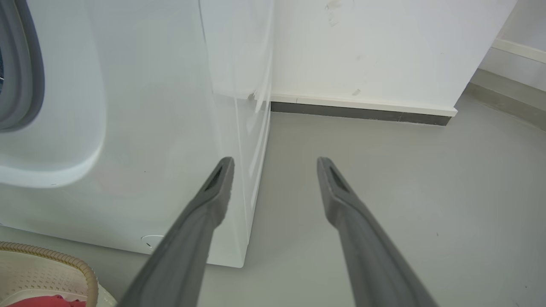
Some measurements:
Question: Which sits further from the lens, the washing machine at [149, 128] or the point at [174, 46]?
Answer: The washing machine at [149, 128]

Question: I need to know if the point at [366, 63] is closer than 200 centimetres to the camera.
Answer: Yes

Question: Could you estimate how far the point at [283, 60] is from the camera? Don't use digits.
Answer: Seventy-one centimetres

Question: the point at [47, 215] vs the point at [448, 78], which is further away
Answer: The point at [448, 78]

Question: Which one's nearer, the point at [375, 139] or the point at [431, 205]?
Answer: The point at [431, 205]

